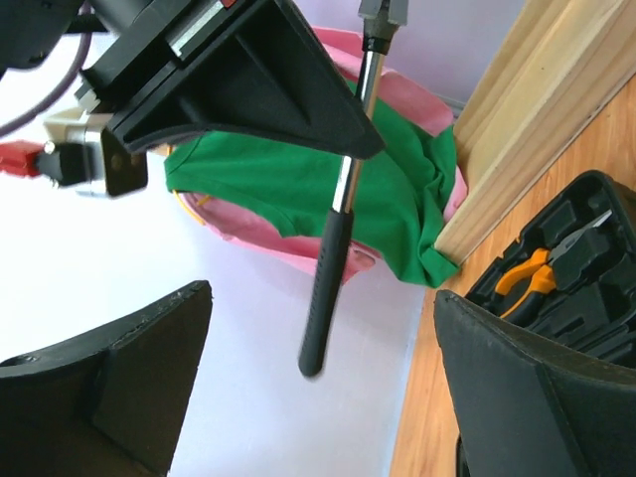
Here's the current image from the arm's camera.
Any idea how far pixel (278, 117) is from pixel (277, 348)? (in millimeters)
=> ~573 mm
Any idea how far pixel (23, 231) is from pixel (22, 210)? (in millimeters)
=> ~39 mm
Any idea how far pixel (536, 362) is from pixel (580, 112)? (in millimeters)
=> ~403 mm
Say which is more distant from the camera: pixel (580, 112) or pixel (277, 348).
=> Pixel (277, 348)
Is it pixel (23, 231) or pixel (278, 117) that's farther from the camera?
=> Pixel (23, 231)
